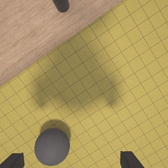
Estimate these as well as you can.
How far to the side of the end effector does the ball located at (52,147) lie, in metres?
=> left 0.026
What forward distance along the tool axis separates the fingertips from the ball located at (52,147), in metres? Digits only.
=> 0.043
